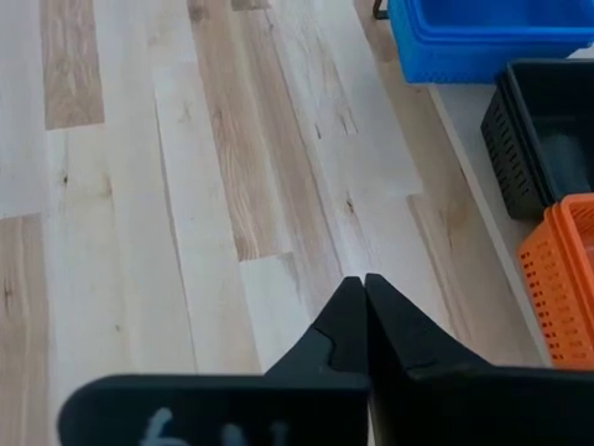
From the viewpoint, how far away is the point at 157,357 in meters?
0.293

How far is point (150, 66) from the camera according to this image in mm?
384

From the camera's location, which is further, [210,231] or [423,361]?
[210,231]

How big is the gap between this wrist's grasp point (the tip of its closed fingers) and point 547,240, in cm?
20.1

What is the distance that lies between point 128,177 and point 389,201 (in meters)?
0.224

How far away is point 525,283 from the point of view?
0.942 ft

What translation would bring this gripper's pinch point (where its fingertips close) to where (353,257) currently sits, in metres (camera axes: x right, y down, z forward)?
(0.031, 0.009, 0.225)

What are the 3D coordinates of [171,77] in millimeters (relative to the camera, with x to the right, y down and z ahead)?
(-117, -136, 381)

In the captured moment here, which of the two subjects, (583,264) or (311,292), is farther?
(311,292)

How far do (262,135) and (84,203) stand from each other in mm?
158

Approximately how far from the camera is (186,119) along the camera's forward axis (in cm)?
36.6

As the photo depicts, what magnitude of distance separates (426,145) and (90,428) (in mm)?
385

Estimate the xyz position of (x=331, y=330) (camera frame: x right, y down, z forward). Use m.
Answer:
(0.006, 0.019, 0.072)

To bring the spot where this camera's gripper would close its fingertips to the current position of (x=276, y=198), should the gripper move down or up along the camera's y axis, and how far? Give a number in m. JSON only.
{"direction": "up", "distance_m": 0.040}

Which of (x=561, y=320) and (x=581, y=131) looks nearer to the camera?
(x=561, y=320)

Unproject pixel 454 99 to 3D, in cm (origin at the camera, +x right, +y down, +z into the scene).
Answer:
(13.9, -10.8, 34.5)

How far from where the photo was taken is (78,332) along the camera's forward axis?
0.965 feet

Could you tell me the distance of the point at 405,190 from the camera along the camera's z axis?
361 mm

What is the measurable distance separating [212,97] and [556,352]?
346 mm

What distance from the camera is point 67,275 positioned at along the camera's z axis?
308mm

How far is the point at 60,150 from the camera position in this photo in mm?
344

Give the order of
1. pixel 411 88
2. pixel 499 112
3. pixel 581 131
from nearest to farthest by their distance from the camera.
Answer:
pixel 499 112, pixel 581 131, pixel 411 88

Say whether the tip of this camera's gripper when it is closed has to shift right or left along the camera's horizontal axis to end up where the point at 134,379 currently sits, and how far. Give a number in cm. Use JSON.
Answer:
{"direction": "left", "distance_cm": 3.1}

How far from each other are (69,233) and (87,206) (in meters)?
0.025

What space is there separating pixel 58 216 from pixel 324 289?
0.715 ft

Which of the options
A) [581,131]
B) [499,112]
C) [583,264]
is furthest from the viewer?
[581,131]

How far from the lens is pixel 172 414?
1.39 inches
